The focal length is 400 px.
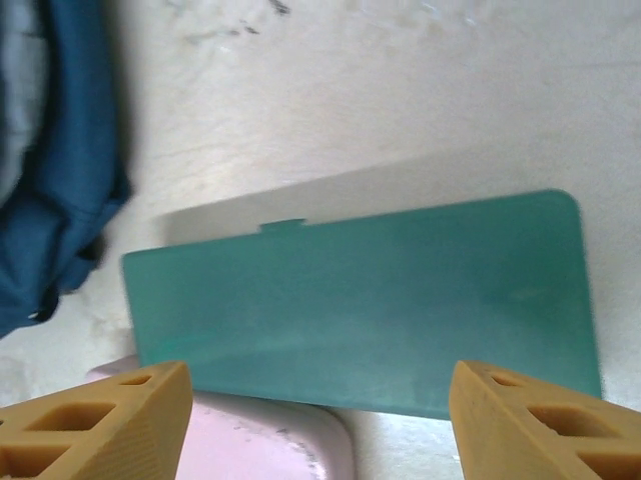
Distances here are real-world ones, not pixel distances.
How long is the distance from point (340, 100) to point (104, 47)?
13.3 centimetres

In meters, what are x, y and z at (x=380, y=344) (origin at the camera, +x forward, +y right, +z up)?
(0.134, 0.021, -0.036)

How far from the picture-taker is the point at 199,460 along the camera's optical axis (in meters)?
0.183

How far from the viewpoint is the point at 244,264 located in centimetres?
16.1

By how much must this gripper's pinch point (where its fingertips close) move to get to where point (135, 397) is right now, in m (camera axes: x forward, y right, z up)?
(-0.021, -0.035, 0.004)

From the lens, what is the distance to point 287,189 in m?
0.171

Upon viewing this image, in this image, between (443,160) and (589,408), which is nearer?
(589,408)

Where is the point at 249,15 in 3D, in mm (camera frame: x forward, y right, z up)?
(169, -30, 96)

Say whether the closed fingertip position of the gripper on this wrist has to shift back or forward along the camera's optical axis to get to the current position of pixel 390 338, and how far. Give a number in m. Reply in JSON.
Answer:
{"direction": "forward", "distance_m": 0.038}

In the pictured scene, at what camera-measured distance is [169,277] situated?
0.185 metres

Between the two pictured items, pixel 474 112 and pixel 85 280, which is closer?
pixel 474 112

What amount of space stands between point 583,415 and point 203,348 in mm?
149

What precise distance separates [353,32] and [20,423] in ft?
0.491

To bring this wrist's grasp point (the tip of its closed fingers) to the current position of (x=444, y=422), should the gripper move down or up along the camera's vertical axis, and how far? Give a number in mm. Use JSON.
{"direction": "down", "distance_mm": 37}

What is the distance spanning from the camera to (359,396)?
0.143 m

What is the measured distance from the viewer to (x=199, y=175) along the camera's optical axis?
0.643 feet

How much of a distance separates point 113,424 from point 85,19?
0.664 ft

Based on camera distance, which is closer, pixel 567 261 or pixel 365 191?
pixel 567 261

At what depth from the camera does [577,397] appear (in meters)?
0.072

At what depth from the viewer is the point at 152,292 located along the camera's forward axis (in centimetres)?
19.2

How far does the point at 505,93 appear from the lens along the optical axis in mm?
125

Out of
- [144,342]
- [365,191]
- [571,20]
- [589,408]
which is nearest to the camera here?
[589,408]

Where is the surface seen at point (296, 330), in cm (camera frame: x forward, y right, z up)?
(15.2, -0.8, -3.6)

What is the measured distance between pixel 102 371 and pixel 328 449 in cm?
13.8

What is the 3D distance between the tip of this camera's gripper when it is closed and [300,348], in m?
0.059

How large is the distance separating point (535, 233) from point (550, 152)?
0.026 meters

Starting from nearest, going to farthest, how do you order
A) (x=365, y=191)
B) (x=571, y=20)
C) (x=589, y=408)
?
(x=589, y=408)
(x=571, y=20)
(x=365, y=191)
